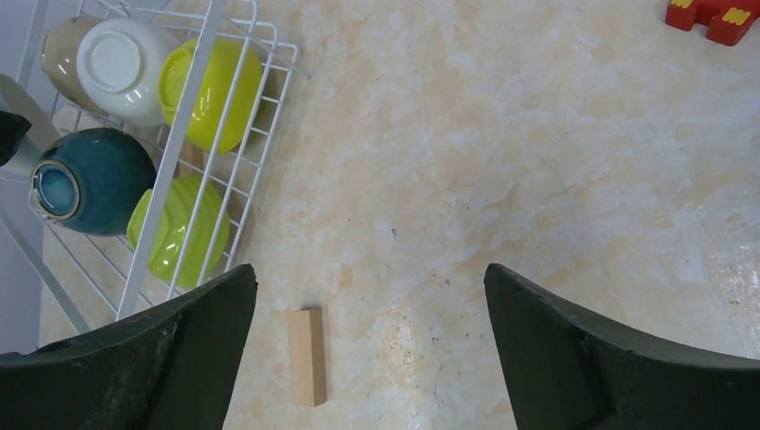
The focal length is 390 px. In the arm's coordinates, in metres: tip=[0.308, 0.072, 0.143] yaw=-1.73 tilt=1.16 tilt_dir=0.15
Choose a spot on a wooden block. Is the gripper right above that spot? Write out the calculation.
Wooden block: pixel (307, 354)
Where the gripper would land: (484, 280)
Offset right in the picture ≈ -0.143 m
Offset up in the picture ≈ -0.058 m
Picture right, in the arm's axes = (cos(yaw), sin(yaw)) = (cos(-1.73), sin(-1.73)) = (-0.159, -0.987)
Picture up, in the arm's axes = (-sin(yaw), cos(yaw)) = (0.987, -0.159)
Move = offset right × picture right + offset up × picture up = -0.143 × (-0.159, -0.987) + (-0.058) × (0.987, -0.159) = (-0.035, 0.150) m
Goal = tip + move = (0.308, 0.072) + (-0.035, 0.150) = (0.273, 0.222) m
Length of the move = √((-0.035)² + 0.150²) = 0.154 m
Lined up (within 0.02 m)? 0.154 ≥ 0.02, so no
